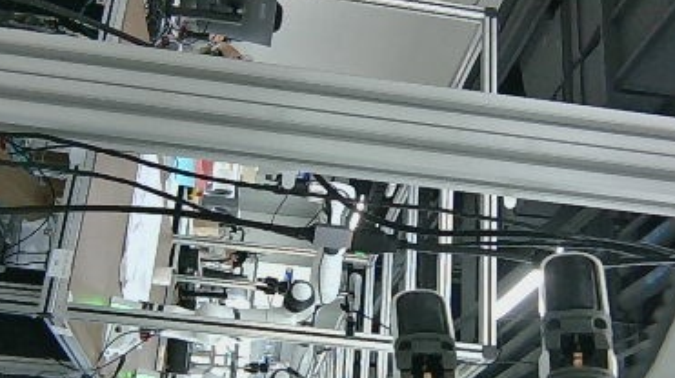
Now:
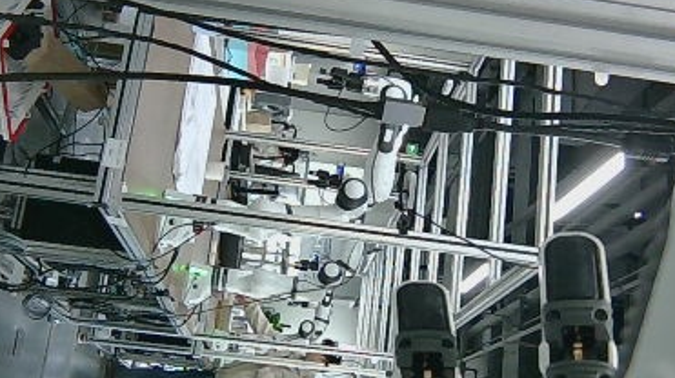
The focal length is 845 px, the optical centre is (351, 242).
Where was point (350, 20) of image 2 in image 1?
[281, 156]
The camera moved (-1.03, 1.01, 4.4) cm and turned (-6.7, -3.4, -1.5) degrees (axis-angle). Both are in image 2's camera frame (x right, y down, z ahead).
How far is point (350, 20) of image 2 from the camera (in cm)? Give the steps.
Same point in image 1: (281, 156)
Lens distortion: small
Corrected for the turn = (281, 156) rotated by (6.7, 3.4, 1.5) degrees = (334, 54)
Parallax in y = 54 - 20 = 34 px
Pixels from centre = 54 - 242 = -188 px
Depth = (focal length * move down - pixels from centre * move ahead) / parallax = (845 * 1.01 - (-188) * 4.4) / 34 = (853.45 - (-827.2)) / 34 = 1680.65 / 34 = 49.4 cm
